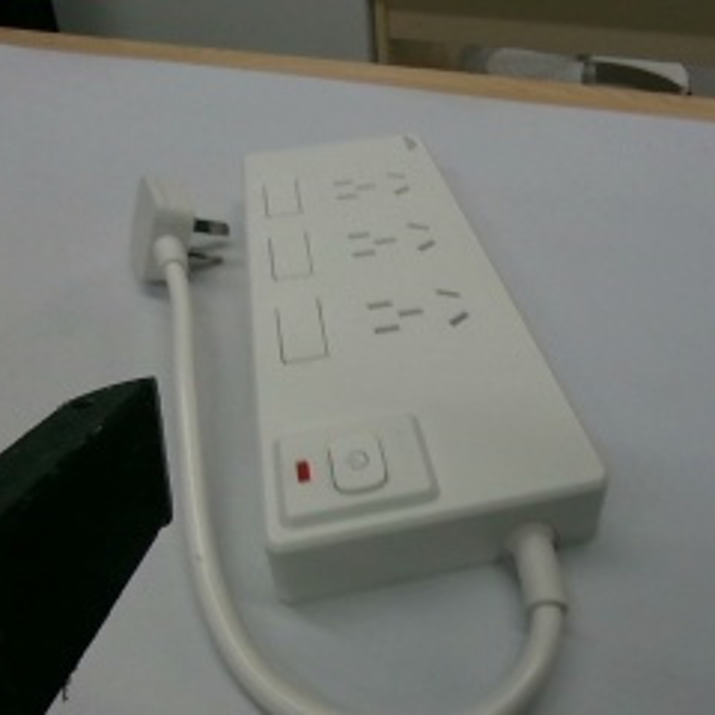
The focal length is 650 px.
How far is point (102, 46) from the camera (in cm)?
58.4
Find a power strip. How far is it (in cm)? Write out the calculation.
Pixel: (415, 358)
Opposite edges: (256, 379), (534, 344)
Span in the image = √((534 - 256)² + (379 - 344)²) = 280 px
True span ≈ 8.3 cm
Distance = focal length × true span / span in the image = 650 × 8.3 / 280 = 19.3 cm
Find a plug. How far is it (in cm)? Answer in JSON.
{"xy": [162, 227], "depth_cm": 24.9}
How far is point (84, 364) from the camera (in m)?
0.233
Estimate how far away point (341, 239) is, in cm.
24.4
